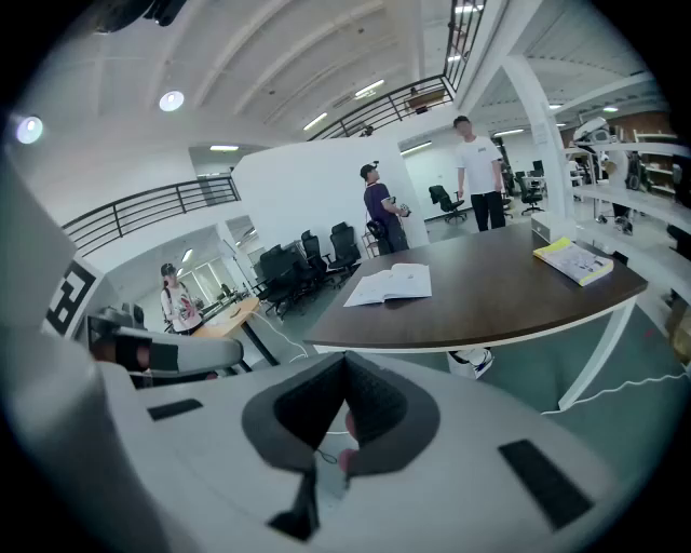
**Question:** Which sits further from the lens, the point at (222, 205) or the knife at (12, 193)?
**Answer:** I can't find the knife in this picture.

**Question:** Where in the image can you see a book?
**Answer:** (392, 284)

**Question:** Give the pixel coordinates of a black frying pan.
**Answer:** I can't answer that: there isn't a black frying pan in the photo.

